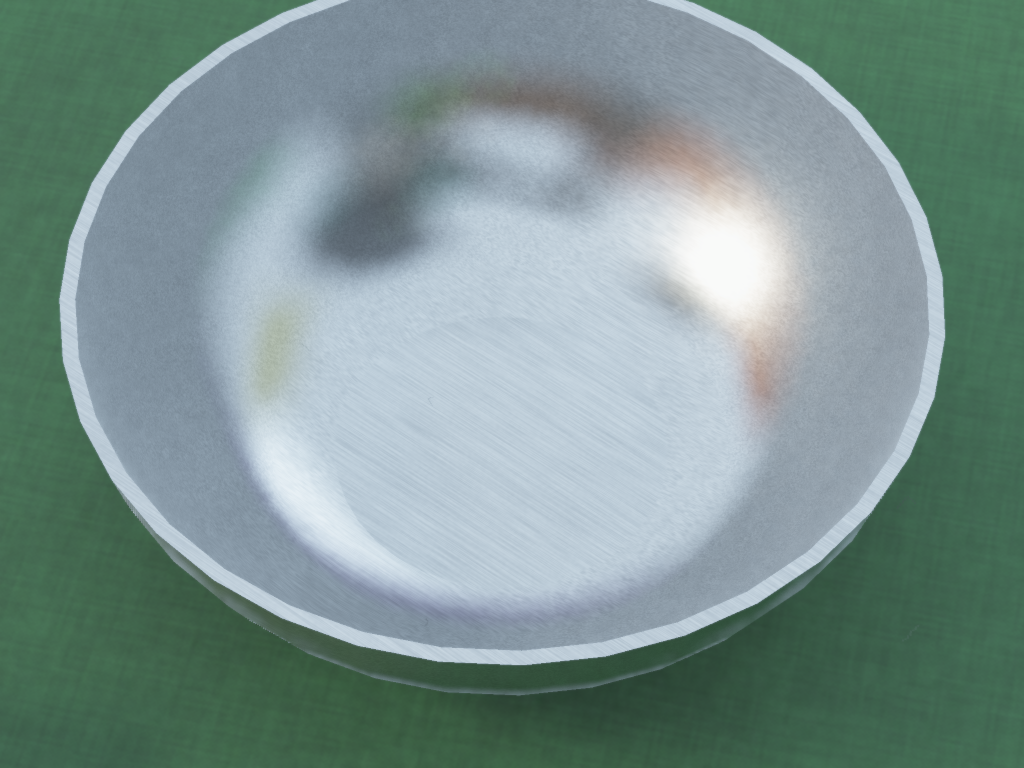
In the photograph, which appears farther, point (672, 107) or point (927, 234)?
point (672, 107)

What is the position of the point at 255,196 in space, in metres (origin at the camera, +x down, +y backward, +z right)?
(-0.039, -0.660, -0.054)

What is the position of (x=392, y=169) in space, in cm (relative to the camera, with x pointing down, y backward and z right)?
(-4.6, -67.4, -2.6)

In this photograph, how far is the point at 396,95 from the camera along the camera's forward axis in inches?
26.36

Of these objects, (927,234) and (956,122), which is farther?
(956,122)

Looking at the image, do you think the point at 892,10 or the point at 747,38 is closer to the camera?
the point at 747,38

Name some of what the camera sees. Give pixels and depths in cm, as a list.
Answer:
- bowl (502, 332): 67.0 cm

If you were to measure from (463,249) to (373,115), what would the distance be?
0.114 ft

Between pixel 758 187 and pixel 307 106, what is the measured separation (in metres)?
0.10

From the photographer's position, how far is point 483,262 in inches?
26.67

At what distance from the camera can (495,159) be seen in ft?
2.22

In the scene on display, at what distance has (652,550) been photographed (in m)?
0.64

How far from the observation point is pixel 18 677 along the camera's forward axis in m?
0.62

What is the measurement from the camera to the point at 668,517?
0.64 meters

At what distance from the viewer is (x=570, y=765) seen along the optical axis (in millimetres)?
612

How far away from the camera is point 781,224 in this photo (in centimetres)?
65.6

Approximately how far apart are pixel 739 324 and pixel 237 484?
111 millimetres

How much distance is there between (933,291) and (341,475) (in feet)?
0.42
